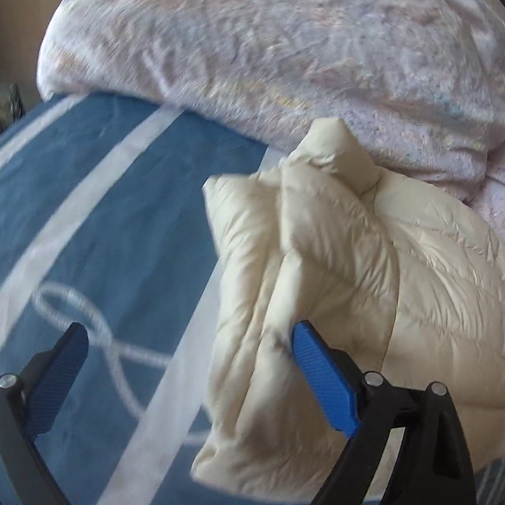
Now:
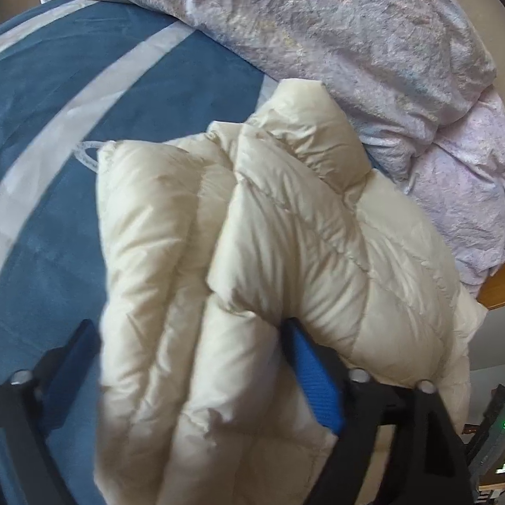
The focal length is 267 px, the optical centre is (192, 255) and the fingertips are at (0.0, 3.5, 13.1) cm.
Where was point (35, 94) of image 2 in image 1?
[11, 228]
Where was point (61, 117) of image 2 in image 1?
[26, 256]
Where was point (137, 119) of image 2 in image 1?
[92, 257]
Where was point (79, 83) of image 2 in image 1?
[44, 214]
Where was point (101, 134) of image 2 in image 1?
[56, 275]
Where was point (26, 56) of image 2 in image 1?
[8, 183]
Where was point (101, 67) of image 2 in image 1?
[67, 191]
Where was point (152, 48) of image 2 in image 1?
[125, 152]
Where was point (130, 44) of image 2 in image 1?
[103, 151]
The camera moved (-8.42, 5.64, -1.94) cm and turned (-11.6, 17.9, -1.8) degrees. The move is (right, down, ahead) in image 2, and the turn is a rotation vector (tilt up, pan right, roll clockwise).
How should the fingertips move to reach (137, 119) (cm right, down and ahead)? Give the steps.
Same point in image 1: (92, 257)
Lens distortion: noticeable, but triangulation still works here
With the camera's turn undone = (92, 257) rotated by (11.6, -17.9, 1.8) degrees = (-23, 191)
Parallax in x = -23 - 137 = -160 px
Pixels from centre = -23 - 192 = -215 px
Depth = (focal length * move right - pixels from centre * move ahead) / parallax = (267 * (-8.42) - (-215) * (-1.94)) / (-160) = (-2248.14 - 417.1) / (-160) = -2665.24 / (-160) = 16.7 cm
Right of the camera ≈ -3.8 cm
Down from the camera ≈ -9.5 cm
From the fingertips = (right, down, depth) - fingertips = (-3.8, -9.5, 16.7) - (0.0, 3.5, 13.1) = (-3.8, -13.0, 3.6) cm
If I closed now, would that point be between the fingertips? no
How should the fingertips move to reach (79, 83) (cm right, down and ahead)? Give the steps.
Same point in image 1: (44, 214)
Lens distortion: noticeable, but triangulation still works here
With the camera's turn undone = (44, 214) rotated by (11.6, -17.9, 1.8) degrees = (-107, 126)
Parallax in x = -107 - 79 = -186 px
Pixels from centre = -107 - 192 = -299 px
Depth = (focal length * move right - pixels from centre * move ahead) / parallax = (267 * (-8.42) - (-299) * (-1.94)) / (-186) = (-2248.14 - 580.06) / (-186) = -2828.2 / (-186) = 15.2 cm
Right of the camera ≈ -8.3 cm
Down from the camera ≈ -12.6 cm
From the fingertips = (right, down, depth) - fingertips = (-8.3, -12.6, 15.2) - (0.0, 3.5, 13.1) = (-8.3, -16.1, 2.1) cm
If I closed now, would that point be between the fingertips? no
